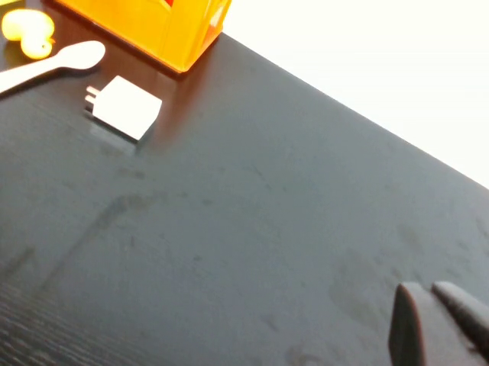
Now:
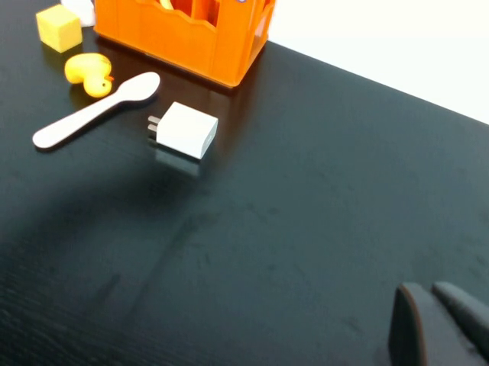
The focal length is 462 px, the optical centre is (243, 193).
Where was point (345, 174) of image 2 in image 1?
[282, 176]
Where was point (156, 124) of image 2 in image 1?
[94, 96]
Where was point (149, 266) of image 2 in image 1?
[68, 243]
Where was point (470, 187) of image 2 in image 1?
[394, 203]
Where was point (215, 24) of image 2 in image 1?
[170, 3]
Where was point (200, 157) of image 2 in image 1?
[138, 138]
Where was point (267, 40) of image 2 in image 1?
[221, 31]
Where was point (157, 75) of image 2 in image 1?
[103, 45]
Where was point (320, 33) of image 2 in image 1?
[275, 33]
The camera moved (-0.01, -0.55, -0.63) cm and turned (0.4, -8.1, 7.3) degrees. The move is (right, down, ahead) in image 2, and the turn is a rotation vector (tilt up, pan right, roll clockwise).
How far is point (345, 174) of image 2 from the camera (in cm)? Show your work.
In image 1: (282, 176)
Lens distortion: small
Corrected for the turn = (282, 176) rotated by (-0.4, 8.1, -7.3) degrees = (346, 170)
Parallax in y = 170 - 174 = -4 px, too small to triangulate
Estimated depth ≈ 54.7 cm
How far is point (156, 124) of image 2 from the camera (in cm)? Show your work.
In image 1: (94, 96)
Lens distortion: small
Corrected for the turn = (94, 96) rotated by (-0.4, 8.1, -7.3) degrees = (153, 118)
Parallax in y = 118 - 124 = -6 px, too small to triangulate
Estimated depth ≈ 51.0 cm
